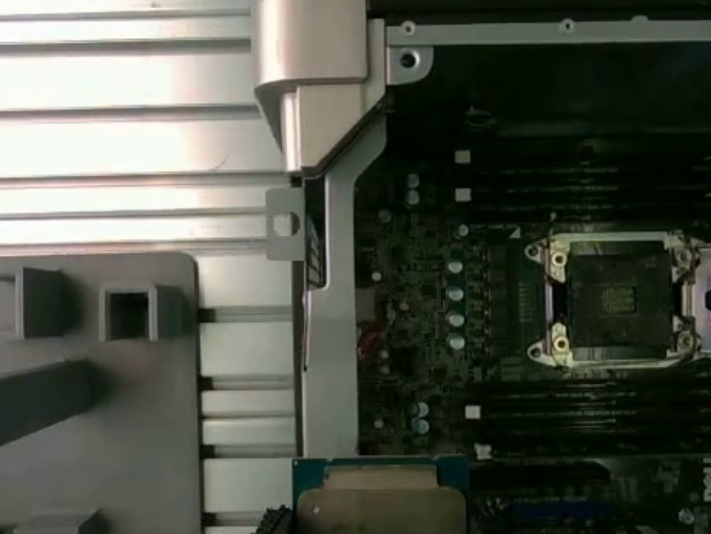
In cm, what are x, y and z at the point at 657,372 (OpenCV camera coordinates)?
(16.7, 5.9, 33.7)

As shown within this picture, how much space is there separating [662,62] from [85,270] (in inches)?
12.03

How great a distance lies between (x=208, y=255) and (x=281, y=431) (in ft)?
0.364

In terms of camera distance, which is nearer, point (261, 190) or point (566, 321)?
point (566, 321)

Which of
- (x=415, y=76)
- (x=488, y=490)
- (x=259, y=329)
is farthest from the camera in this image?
(x=259, y=329)

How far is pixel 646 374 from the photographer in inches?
13.26

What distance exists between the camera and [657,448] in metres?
0.333

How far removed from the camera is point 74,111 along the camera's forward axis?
361mm

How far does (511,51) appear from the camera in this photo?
0.668ft

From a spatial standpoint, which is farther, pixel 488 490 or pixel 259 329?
pixel 259 329

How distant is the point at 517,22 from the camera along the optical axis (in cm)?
19.4

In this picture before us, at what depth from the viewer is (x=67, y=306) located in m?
0.349

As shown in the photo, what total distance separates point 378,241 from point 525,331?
0.311 ft

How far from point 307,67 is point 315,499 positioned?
127 mm

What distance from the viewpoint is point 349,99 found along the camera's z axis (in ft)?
0.635

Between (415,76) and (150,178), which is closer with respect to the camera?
(415,76)

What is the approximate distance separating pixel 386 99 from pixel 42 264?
0.249 metres

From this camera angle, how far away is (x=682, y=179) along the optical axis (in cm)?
34.2

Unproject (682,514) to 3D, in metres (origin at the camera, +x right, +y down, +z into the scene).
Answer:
(0.182, 0.138, 0.334)

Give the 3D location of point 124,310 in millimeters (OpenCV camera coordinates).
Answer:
(-125, 24, 326)

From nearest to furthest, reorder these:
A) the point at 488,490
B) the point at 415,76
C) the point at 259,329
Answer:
the point at 415,76 < the point at 488,490 < the point at 259,329

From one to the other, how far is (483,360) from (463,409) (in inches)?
1.22

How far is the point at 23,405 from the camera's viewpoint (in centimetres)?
27.4
